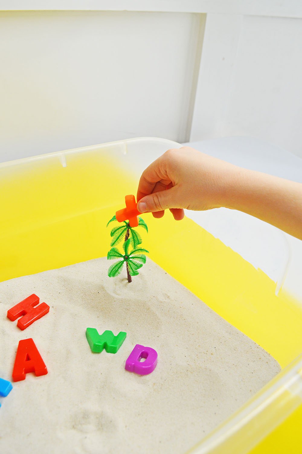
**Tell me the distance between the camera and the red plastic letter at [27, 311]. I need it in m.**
About 0.519 metres

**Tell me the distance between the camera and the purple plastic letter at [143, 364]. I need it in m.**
About 0.472 metres

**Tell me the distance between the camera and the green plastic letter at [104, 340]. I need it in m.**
About 0.492 metres

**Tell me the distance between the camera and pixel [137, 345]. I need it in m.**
About 0.491 metres

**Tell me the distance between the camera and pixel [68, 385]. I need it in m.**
About 0.464 metres

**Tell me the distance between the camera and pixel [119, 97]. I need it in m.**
About 0.678 metres

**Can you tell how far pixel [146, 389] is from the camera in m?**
About 0.463 metres

